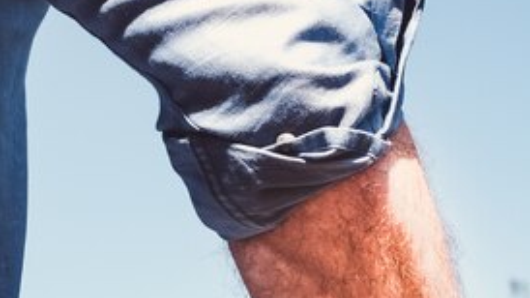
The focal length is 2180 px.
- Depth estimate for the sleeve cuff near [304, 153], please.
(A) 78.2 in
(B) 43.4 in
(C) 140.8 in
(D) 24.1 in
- B
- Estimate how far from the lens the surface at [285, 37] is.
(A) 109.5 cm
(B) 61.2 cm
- A
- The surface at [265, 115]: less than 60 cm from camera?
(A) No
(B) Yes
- A
